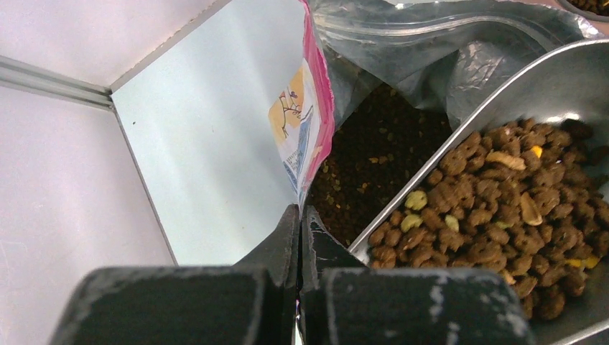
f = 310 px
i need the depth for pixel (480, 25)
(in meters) Looks like 0.162 meters.
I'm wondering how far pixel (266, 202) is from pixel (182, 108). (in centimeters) I'd say 22.4 centimeters.
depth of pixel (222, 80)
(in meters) About 0.505 meters.
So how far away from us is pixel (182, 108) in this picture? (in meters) It's 0.529 meters away.
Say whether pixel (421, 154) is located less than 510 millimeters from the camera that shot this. yes
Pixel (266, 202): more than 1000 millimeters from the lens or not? no
